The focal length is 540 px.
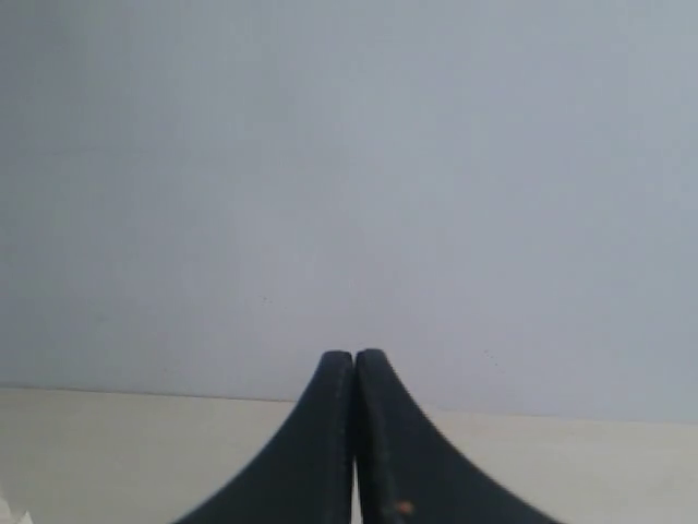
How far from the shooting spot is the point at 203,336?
0.743 metres

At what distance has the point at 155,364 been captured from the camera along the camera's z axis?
0.774 m

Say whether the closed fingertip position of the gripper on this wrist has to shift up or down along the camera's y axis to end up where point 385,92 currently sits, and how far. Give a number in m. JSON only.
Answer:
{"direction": "up", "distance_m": 0.194}

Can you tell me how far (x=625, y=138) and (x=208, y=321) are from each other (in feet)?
1.803

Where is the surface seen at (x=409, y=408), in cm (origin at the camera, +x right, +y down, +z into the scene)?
(1.0, 2.8, 9.0)

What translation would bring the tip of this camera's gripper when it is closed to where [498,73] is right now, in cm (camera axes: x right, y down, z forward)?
(15.3, -20.6, 43.4)

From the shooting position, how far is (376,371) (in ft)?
0.341

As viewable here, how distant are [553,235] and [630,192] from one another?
3.54 inches

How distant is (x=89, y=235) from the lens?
697 mm

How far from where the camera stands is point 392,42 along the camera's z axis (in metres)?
0.554

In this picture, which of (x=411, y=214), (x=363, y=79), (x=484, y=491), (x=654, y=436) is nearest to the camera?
(x=484, y=491)

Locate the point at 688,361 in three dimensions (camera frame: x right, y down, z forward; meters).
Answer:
(0.417, 0.146, 0.663)

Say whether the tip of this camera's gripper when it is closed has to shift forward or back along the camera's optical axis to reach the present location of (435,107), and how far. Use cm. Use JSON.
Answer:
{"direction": "forward", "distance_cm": 45.5}

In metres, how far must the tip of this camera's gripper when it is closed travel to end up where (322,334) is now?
0.603

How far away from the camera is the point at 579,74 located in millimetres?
545

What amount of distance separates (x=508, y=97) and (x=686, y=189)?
8.47 inches

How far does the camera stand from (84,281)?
2.390ft

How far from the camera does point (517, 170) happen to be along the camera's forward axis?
592 millimetres

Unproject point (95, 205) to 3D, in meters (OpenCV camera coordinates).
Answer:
(-0.316, -0.045, 0.678)

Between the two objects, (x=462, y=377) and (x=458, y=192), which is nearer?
(x=458, y=192)

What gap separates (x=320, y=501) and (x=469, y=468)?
2.2cm

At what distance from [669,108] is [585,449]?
1.347 ft

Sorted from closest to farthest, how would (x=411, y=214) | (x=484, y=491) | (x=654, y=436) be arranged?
(x=484, y=491) < (x=411, y=214) < (x=654, y=436)

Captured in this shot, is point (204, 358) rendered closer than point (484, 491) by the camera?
No

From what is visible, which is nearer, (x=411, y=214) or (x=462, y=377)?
(x=411, y=214)

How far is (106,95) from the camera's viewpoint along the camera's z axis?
617mm

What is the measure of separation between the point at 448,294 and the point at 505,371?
136 millimetres
